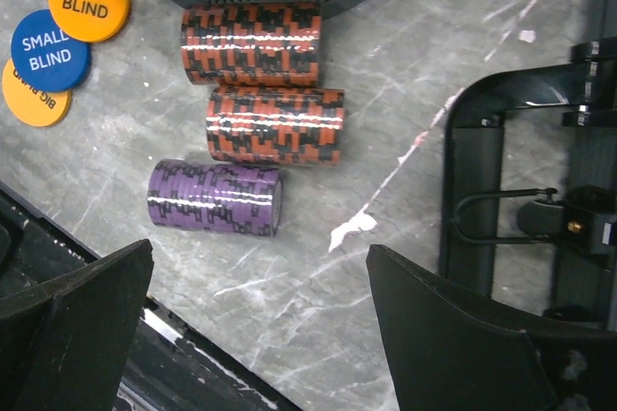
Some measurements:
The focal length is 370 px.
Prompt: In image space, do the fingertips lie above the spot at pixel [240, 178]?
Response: No.

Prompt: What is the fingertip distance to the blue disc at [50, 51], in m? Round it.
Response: 0.19 m.

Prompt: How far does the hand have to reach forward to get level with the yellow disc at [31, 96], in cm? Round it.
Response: Around 12 cm forward.

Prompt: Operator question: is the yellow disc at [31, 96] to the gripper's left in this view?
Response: Yes.

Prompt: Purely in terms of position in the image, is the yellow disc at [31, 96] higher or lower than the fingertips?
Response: The yellow disc at [31, 96] is higher in the image.

